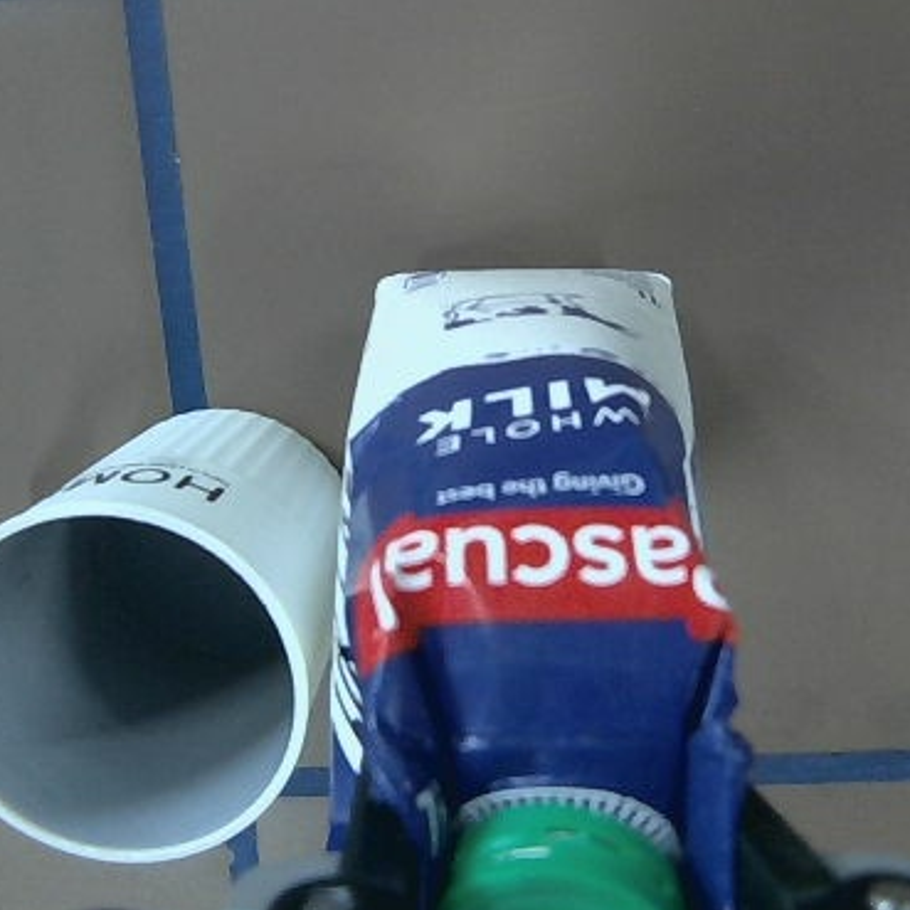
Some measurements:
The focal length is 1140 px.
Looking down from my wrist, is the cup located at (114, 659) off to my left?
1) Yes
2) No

1)

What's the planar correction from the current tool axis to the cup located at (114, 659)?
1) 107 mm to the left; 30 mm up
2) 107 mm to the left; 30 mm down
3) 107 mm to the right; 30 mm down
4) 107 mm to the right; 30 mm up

2)

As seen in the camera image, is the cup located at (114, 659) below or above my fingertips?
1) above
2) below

1)

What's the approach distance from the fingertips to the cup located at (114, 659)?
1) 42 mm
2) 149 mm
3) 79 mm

2)

